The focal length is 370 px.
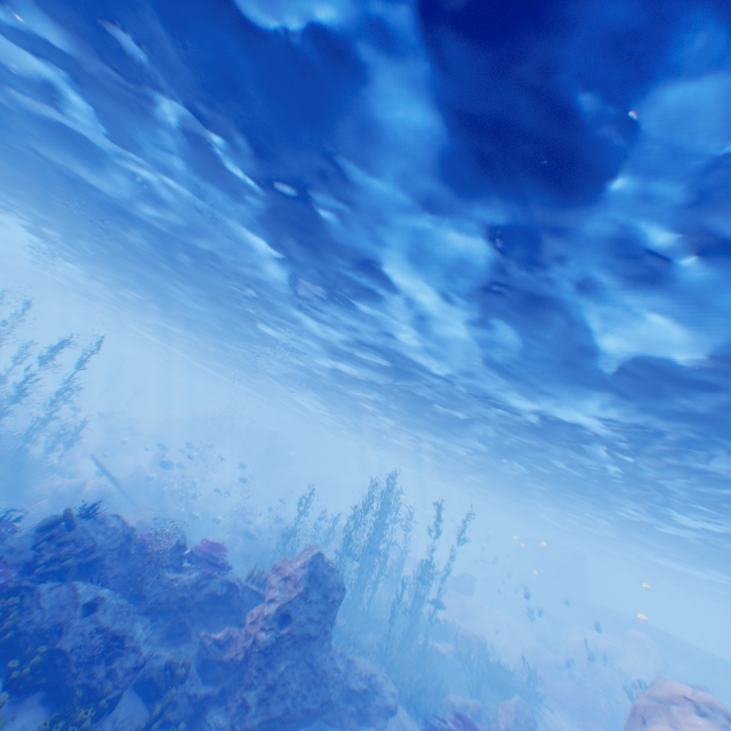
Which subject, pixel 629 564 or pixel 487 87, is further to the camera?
pixel 629 564

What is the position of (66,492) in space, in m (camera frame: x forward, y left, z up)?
(16.94, 13.84, -5.90)

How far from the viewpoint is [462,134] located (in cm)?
642

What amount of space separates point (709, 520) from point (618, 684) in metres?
13.8

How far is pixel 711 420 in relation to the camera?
1120 centimetres

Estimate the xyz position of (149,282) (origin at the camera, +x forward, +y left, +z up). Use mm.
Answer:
(22453, 13296, 5087)

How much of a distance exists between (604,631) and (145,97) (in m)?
51.0

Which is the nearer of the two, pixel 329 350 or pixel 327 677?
pixel 327 677

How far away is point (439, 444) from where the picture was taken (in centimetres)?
3039

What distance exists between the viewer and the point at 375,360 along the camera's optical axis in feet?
60.6

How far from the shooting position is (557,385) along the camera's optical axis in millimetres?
13109

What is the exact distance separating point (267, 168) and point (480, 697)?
75.9 feet

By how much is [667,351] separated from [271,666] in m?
12.4

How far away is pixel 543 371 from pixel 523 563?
4681 cm

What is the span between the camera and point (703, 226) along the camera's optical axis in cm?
616

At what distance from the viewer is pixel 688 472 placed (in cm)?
1522

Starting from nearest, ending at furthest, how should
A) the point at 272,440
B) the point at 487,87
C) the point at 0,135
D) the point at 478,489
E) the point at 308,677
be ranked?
the point at 487,87, the point at 308,677, the point at 0,135, the point at 478,489, the point at 272,440

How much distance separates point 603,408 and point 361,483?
53.1m

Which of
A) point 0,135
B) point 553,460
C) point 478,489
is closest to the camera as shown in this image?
point 0,135

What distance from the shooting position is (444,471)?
138 feet

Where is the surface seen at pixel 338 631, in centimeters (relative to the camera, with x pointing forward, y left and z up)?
(1716, 126, -1247)

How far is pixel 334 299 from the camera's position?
46.8 ft

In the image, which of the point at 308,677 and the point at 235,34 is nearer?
the point at 235,34
